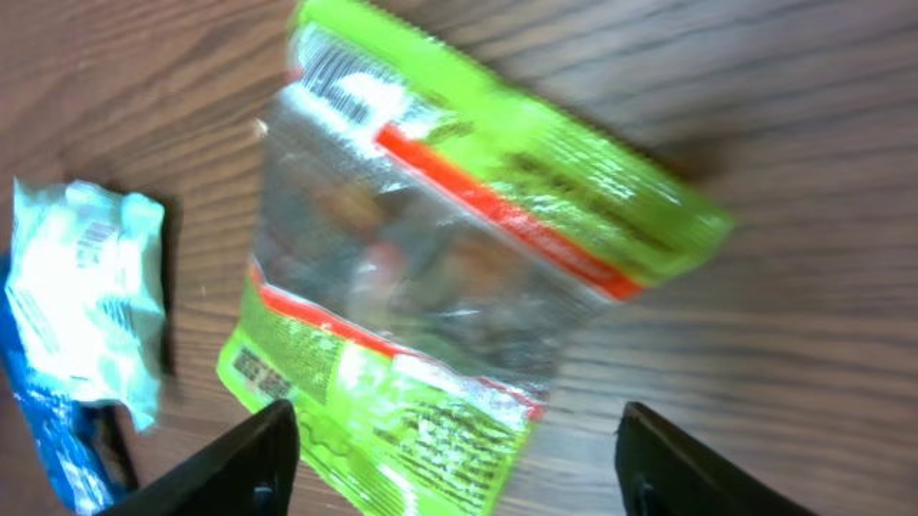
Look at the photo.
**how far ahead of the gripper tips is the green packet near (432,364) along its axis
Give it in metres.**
roughly 0.070 m

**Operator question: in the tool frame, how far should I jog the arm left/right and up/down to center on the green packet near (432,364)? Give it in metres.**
left by 0.009 m and down by 0.038 m

